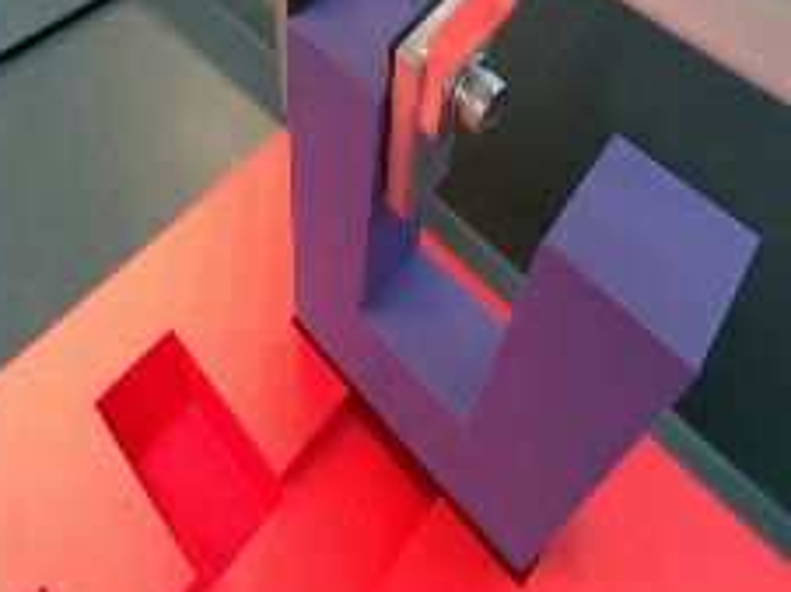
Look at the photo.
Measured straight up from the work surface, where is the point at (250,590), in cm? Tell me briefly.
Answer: Its height is 4.4 centimeters.
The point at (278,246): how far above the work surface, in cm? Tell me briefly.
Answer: Its height is 5.2 centimeters.
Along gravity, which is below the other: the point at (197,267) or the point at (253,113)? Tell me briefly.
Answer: The point at (253,113) is lower.
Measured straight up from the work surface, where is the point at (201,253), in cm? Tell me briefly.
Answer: It's 5.2 centimeters up.
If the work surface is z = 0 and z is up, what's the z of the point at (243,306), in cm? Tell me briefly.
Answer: Its height is 5.2 centimeters.
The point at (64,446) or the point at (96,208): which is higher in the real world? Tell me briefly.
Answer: It's the point at (64,446).
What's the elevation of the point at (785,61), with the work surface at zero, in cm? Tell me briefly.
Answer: Its height is 19.6 centimeters.
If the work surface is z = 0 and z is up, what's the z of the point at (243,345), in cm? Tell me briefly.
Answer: Its height is 5.2 centimeters.
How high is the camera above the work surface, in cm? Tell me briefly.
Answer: The camera is at 23.1 centimeters.
